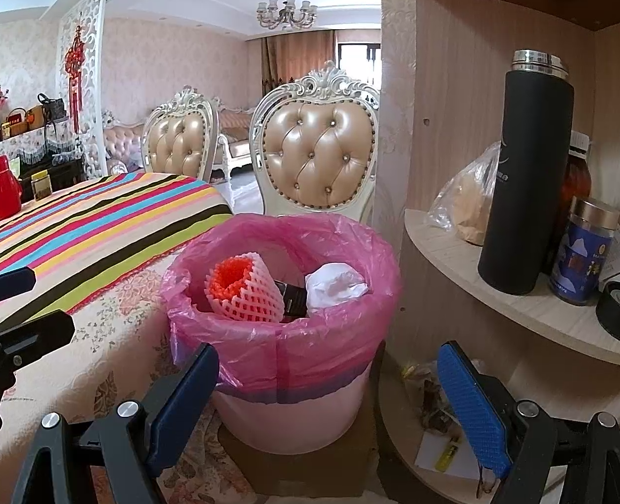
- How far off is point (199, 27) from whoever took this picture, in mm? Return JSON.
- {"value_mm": 3629}
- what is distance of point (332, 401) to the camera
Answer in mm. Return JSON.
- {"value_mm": 279}
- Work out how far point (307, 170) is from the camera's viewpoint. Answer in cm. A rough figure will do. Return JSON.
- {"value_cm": 104}
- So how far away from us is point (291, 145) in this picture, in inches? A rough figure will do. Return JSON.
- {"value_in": 41}
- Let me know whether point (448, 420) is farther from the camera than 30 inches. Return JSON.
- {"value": false}
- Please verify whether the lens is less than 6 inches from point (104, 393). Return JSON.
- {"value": false}
